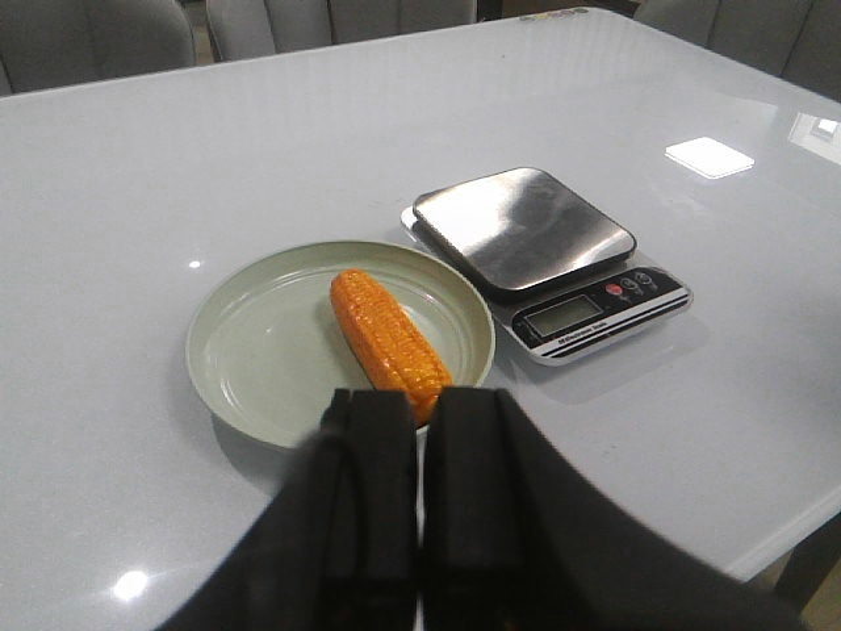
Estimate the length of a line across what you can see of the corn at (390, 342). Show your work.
Real span: about 4.0 cm
Edge pixels: (362, 364), (413, 325)
Apparent span = sqrt((413 - 362)^2 + (364 - 325)^2) = 64 px
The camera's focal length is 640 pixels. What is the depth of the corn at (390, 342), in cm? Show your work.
Depth = focal length * real span / apparent span = 640 * 4.0 / 64 = 40.0 cm
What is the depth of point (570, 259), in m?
0.474
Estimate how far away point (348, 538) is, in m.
0.079
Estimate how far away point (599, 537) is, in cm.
7.1
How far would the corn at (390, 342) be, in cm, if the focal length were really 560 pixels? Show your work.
Depth = focal length * real span / apparent span = 560 * 4.0 / 64 = 35.0 cm
